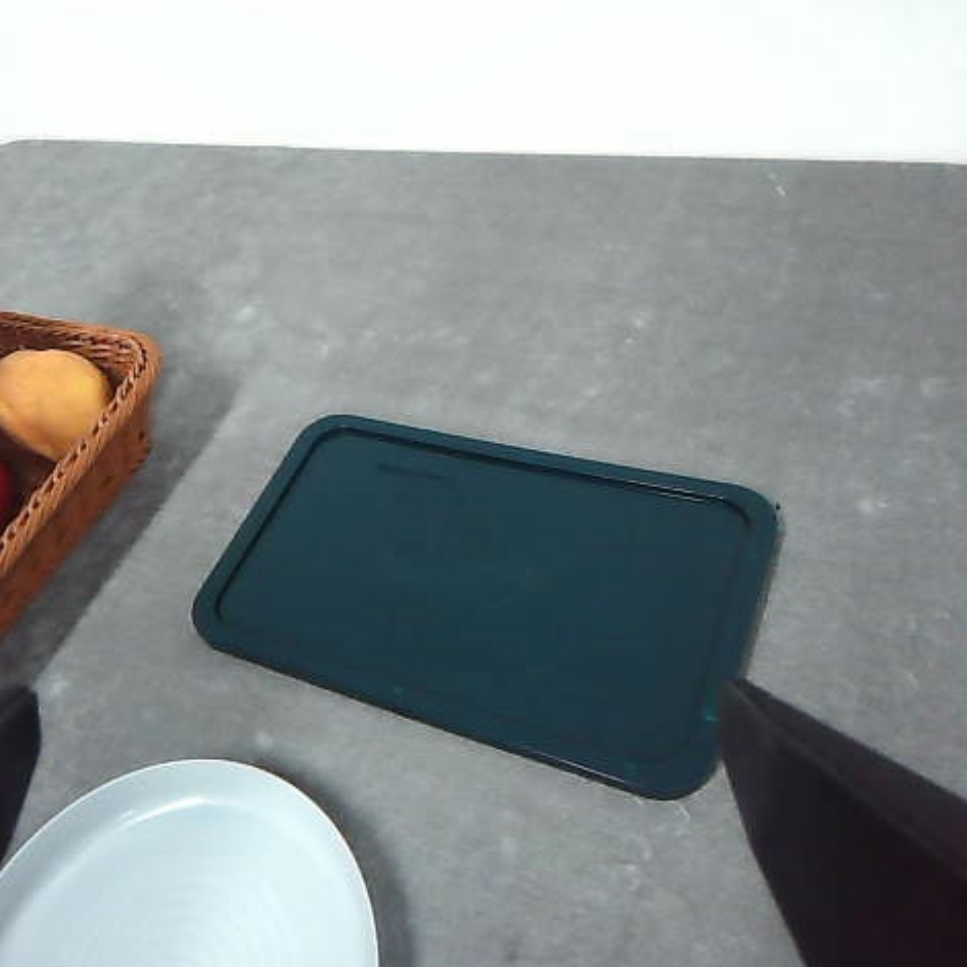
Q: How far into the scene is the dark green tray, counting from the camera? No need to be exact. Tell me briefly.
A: Roughly 45 cm from the viewpoint.
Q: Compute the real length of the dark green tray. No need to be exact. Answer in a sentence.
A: I'd guess 27 cm.
